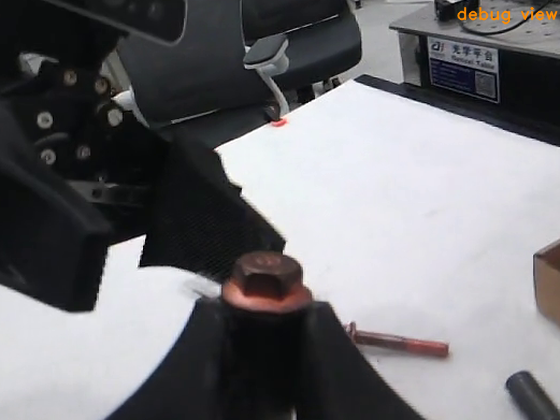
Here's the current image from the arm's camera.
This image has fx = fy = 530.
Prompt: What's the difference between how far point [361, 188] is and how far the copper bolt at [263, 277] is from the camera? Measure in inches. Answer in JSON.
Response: {"answer_in": 17.5}

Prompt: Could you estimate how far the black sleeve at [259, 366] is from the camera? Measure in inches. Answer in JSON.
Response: {"answer_in": 4.2}

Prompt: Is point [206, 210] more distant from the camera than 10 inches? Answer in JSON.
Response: {"answer": false}

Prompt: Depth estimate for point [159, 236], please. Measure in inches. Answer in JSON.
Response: {"answer_in": 8.7}

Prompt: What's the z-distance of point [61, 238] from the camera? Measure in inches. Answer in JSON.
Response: {"answer_in": 5.6}

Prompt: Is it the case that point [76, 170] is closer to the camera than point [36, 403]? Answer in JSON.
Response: {"answer": true}

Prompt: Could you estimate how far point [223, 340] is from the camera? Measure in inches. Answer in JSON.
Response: {"answer_in": 3.9}

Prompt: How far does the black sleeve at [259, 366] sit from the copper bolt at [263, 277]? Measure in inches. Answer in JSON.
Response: {"answer_in": 0.7}

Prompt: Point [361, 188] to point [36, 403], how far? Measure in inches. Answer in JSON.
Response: {"answer_in": 14.1}

